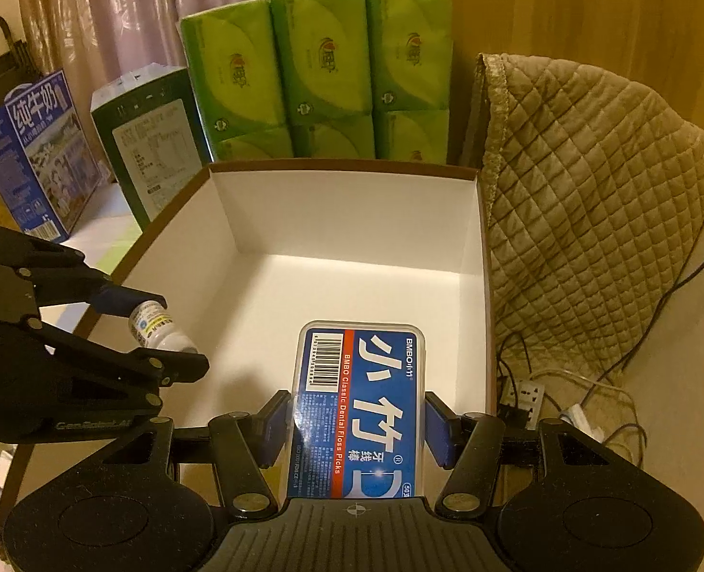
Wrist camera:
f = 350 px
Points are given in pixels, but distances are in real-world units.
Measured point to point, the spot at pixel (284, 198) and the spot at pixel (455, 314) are 19 cm apart.
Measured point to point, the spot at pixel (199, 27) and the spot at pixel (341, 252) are 27 cm apart.
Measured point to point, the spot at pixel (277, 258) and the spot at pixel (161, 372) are 24 cm apart.
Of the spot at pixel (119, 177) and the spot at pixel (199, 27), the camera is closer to the spot at pixel (199, 27).
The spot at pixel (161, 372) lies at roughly 15 cm from the camera.
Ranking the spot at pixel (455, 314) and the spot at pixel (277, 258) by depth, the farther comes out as the spot at pixel (277, 258).
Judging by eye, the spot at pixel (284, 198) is 33 cm from the camera.
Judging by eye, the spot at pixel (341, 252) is 36 cm from the camera.
